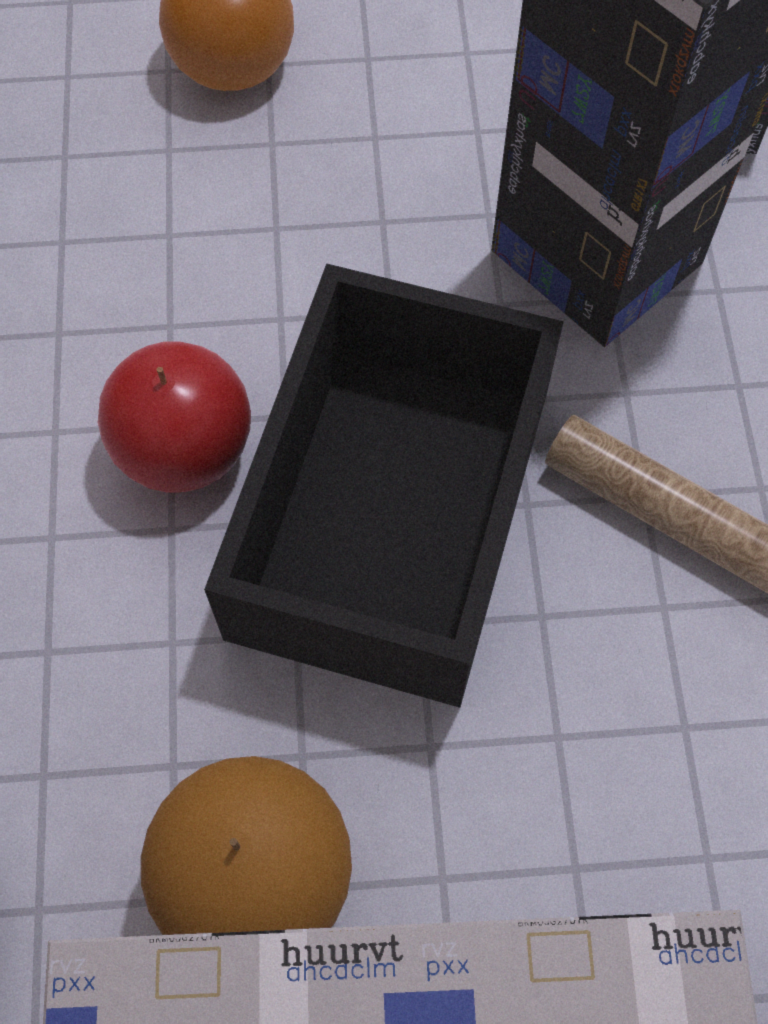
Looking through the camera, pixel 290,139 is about sixty-four centimetres away.
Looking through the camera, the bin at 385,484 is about fifty-six centimetres away.
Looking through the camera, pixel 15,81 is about sixty-six centimetres away.
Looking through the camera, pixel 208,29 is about sixty centimetres away.
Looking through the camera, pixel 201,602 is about fifty-four centimetres away.
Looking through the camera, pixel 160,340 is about fifty-nine centimetres away.
